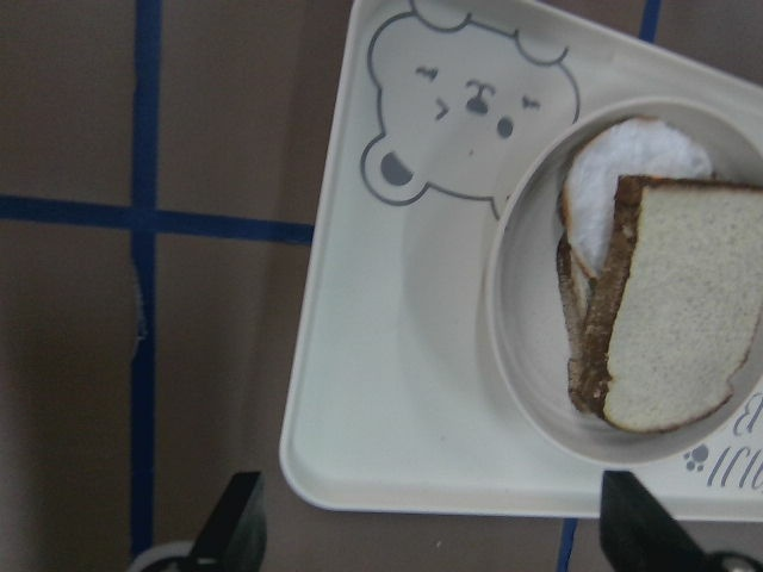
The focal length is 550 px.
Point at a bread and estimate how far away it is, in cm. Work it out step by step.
Position in the image: (676, 300)
Edge pixels: (640, 431), (707, 181)
Apparent size = sqrt((707 - 640)**2 + (431 - 181)**2) = 259 px
True size ~ 13.6 cm
Distance from the camera = focal length * true size / apparent size = 550 * 13.6 / 259 = 28.9 cm
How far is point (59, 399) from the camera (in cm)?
26.4
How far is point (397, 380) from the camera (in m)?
0.294
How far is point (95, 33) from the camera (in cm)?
24.2
